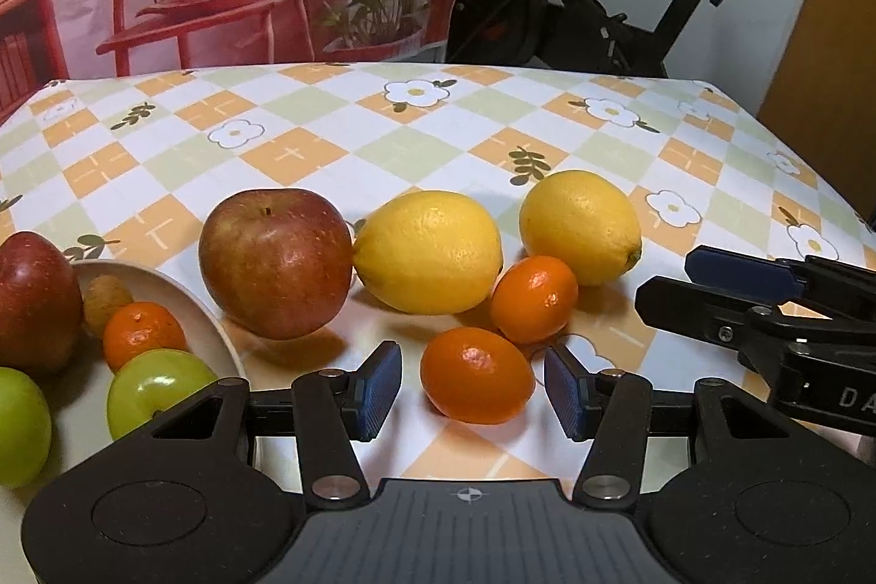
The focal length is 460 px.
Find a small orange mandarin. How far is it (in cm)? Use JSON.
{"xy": [476, 375], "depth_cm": 14.1}
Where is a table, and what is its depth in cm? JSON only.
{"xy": [332, 148], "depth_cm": 29.8}
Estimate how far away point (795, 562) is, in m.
0.036
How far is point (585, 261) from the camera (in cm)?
20.3
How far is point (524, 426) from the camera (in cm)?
17.4
